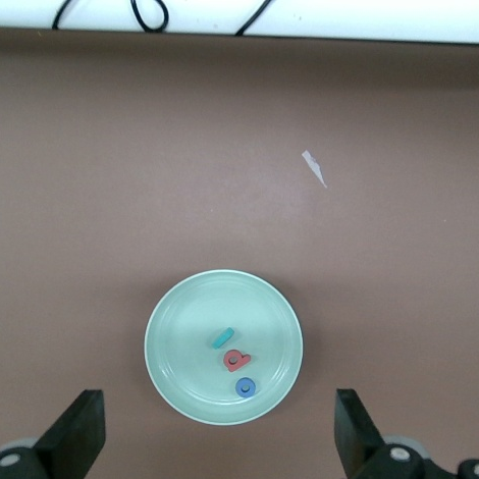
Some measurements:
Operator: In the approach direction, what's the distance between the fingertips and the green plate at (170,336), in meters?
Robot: 0.339
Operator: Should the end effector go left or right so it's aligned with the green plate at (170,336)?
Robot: left
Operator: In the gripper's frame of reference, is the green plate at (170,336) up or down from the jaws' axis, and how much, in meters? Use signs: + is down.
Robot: 0.081
